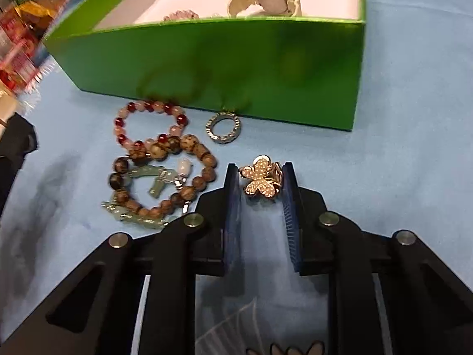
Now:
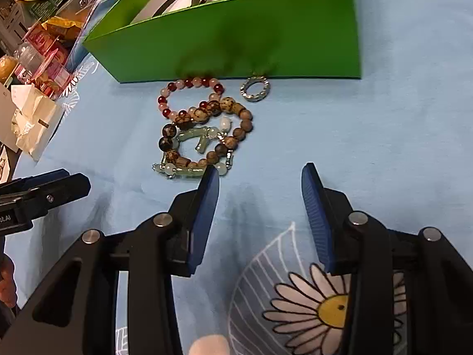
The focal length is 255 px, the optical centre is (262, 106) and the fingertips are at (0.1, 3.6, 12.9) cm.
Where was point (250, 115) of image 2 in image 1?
[214, 161]
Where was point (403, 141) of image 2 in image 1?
[393, 218]
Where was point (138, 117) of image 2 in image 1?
[92, 136]
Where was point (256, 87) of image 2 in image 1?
[224, 126]
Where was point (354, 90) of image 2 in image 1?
[341, 146]
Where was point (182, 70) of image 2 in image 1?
[144, 89]
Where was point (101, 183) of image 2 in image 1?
[51, 207]
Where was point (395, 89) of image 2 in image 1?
[389, 149]
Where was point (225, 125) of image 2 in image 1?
[184, 169]
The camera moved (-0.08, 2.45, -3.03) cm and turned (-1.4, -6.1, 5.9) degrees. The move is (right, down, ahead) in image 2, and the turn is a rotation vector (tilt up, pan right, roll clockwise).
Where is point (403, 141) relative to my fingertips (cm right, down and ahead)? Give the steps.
Match in image 1: (393, 218)
Lens distortion: too large to triangulate
Depth by eye ≈ 13.0 cm
Right of the camera ≈ 8.2 cm
Down from the camera ≈ 2.0 cm
From the fingertips = (right, down, depth) − fingertips = (8.2, 2.0, 13.0) − (0.1, 3.6, 12.9) = (8.1, -1.6, 0.1) cm
Would closing now pinch that exact spot? no
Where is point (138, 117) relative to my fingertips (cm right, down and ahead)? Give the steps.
Match in image 1: (92, 136)
Lens distortion: too large to triangulate
Depth by eye ≈ 22.5 cm
Right of the camera ≈ -12.0 cm
Down from the camera ≈ 1.0 cm
From the fingertips = (right, down, depth) − fingertips = (-12.0, 1.0, 22.5) − (0.1, 3.6, 12.9) = (-12.1, -2.6, 9.6) cm
Would closing now pinch that exact spot? no
